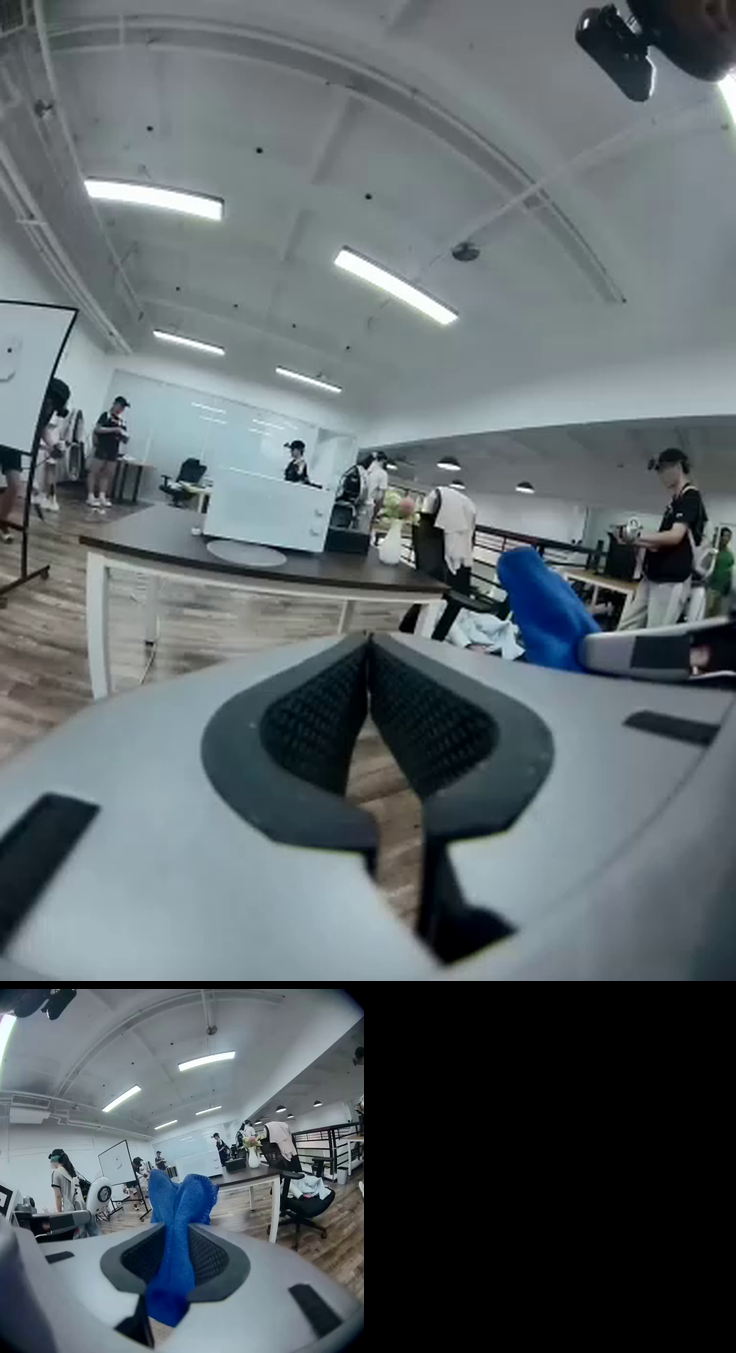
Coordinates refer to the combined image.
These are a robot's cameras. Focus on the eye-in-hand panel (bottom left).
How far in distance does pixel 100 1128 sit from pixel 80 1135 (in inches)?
28.72

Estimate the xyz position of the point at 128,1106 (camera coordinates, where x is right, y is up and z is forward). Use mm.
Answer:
(-2190, 2664, 3709)

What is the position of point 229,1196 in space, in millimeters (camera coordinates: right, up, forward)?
(1034, -550, 2215)

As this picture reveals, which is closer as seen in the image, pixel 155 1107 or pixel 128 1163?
pixel 128 1163

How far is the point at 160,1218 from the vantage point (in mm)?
108

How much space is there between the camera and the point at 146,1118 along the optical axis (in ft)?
17.322

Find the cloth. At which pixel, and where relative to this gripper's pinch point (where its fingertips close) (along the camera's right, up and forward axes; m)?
(177, 1223), offset (0.008, -0.001, -0.005)

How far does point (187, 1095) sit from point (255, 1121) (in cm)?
359.8

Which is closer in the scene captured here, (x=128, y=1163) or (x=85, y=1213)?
(x=85, y=1213)

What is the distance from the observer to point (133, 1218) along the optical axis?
2255 mm

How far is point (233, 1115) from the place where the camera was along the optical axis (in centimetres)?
492.0

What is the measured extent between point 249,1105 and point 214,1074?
206.3 centimetres

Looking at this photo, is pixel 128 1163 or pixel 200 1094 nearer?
pixel 128 1163

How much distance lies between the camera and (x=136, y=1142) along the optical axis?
508.8 centimetres

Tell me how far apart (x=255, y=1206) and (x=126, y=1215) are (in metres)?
2.820

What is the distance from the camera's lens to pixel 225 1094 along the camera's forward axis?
4.600 metres

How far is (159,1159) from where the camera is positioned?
17.221ft

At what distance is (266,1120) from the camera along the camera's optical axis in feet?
14.062
